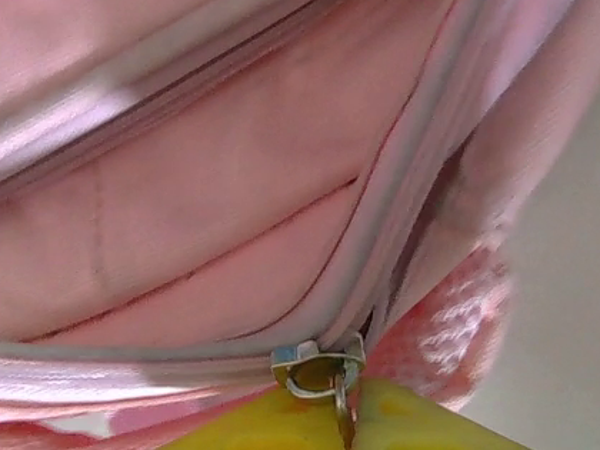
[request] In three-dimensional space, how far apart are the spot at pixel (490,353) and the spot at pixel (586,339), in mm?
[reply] About 25 millimetres
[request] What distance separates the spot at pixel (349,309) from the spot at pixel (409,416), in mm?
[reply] About 22 millimetres
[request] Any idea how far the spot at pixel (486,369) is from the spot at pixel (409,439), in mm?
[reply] About 79 millimetres
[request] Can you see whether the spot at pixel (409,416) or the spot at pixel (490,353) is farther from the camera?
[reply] The spot at pixel (490,353)
